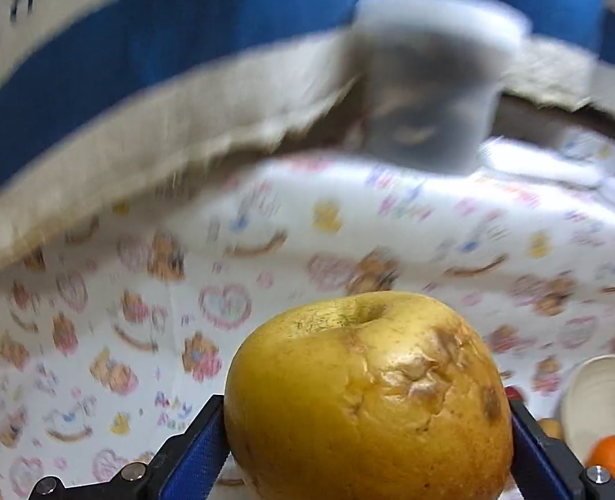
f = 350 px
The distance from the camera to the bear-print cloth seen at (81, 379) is 21.2 centimetres.
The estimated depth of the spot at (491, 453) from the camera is 6.5 centimetres.
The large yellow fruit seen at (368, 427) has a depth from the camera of 6.4 centimetres.
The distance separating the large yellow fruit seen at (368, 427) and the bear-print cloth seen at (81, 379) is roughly 24.5 centimetres.
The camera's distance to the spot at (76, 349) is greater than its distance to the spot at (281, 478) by 15.7 centimetres.
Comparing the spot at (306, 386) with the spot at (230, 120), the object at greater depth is the spot at (230, 120).
